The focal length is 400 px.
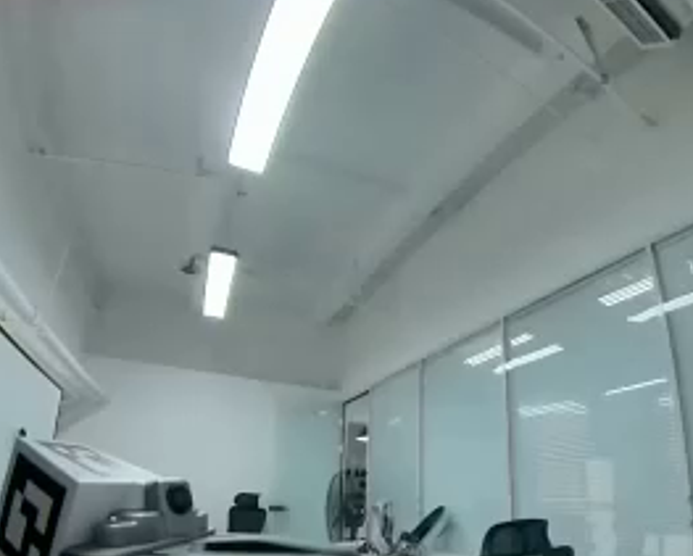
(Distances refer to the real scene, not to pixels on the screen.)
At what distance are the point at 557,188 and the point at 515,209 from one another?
409 millimetres

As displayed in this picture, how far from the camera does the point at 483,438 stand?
2.434 metres

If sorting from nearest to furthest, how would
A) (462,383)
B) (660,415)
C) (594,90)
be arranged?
(660,415) → (594,90) → (462,383)

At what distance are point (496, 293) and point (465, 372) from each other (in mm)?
656

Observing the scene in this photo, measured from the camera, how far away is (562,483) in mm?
1703

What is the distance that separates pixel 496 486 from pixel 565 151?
90.20 inches

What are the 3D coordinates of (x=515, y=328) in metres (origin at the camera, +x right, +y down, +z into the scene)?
(1.080, 0.303, 2.426)

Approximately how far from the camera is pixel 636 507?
124.6 centimetres

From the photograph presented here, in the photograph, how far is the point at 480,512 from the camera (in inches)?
88.76

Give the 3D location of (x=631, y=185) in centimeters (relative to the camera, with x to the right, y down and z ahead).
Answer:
(145.6, -58.2, 179.4)

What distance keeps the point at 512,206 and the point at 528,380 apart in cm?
130.4

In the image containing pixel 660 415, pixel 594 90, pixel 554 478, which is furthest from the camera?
pixel 594 90

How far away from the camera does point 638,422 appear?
4.548 feet

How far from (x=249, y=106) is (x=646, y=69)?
217.2cm

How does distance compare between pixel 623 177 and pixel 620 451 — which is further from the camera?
pixel 623 177

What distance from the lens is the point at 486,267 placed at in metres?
2.874

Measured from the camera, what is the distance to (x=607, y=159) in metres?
2.007

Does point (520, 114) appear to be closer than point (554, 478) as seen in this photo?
No

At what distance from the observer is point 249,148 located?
2.151 metres

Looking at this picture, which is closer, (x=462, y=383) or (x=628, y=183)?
(x=628, y=183)

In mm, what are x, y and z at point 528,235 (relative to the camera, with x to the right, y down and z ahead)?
(1183, -325, 2515)

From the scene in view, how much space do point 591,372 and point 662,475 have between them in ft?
2.203

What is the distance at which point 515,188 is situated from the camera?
2784 millimetres
